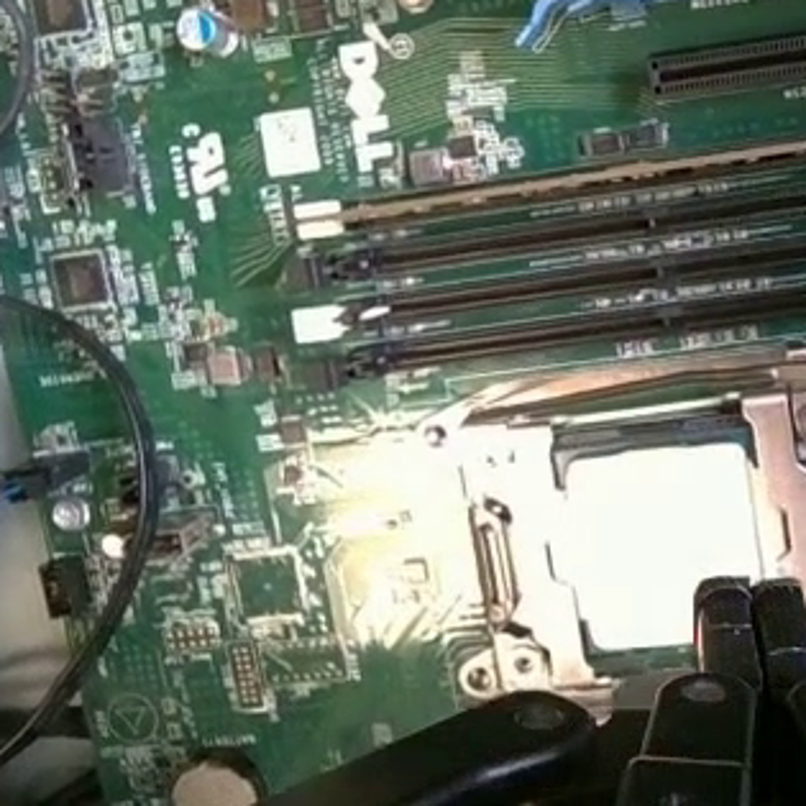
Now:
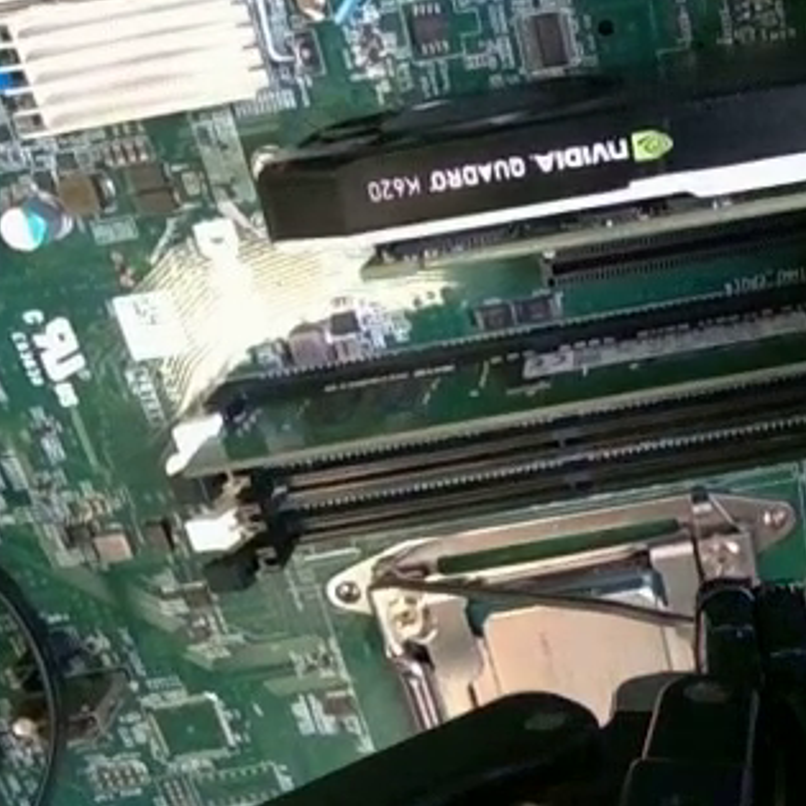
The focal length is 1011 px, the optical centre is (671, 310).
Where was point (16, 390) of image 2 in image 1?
[164, 202]
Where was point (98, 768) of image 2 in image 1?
[173, 624]
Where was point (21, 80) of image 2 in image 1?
out of view
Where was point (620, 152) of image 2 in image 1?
out of view
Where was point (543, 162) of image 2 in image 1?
out of view
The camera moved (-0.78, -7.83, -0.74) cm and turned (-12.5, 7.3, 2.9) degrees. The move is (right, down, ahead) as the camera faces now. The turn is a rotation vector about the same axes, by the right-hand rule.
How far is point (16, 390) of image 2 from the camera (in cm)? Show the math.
Match in image 1: (164, 202)
Lens distortion: too large to triangulate
Depth by eye ≈ 20.0 cm
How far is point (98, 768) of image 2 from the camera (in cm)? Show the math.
Match in image 1: (173, 624)
Lens distortion: too large to triangulate
Depth by eye ≈ 23.3 cm
